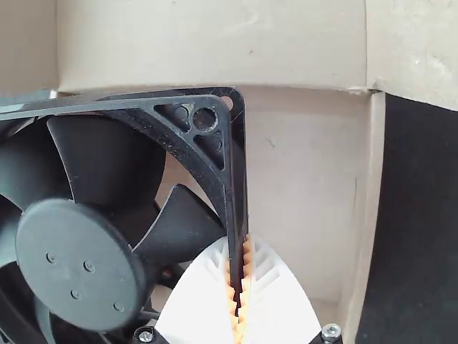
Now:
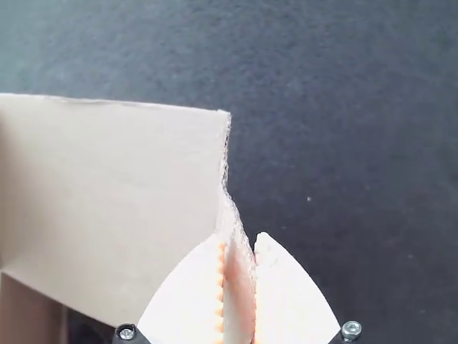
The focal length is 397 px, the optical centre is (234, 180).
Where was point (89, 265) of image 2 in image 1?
[191, 20]
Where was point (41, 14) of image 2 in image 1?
out of view
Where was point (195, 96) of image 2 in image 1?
out of view
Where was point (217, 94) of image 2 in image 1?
out of view
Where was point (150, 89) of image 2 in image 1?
out of view
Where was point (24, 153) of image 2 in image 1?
out of view
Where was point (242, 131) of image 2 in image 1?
out of view
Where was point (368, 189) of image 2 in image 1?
out of view
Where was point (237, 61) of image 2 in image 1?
out of view
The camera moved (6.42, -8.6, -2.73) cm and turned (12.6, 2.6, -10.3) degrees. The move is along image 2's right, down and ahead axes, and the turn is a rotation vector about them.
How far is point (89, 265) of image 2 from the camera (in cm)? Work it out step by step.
In image 1: (191, 20)
Lens distortion: too large to triangulate
Depth by eye ≈ 20.4 cm
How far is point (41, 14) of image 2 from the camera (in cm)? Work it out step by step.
In image 1: out of view, so can't triangulate
Depth by eye ≈ 41.0 cm
